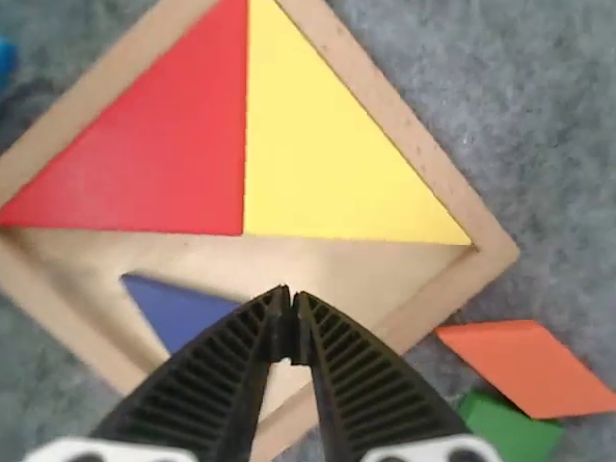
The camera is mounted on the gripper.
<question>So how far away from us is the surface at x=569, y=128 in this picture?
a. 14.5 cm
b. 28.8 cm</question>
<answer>a.</answer>
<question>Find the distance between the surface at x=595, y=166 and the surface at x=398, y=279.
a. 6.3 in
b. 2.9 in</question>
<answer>b.</answer>
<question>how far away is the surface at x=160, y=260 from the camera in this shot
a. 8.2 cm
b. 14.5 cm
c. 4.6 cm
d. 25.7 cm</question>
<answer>b.</answer>
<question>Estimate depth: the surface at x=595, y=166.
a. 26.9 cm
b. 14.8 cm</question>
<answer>b.</answer>
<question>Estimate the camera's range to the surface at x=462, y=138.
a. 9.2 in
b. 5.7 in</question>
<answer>b.</answer>
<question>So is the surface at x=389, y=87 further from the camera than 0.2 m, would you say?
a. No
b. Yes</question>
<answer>a.</answer>
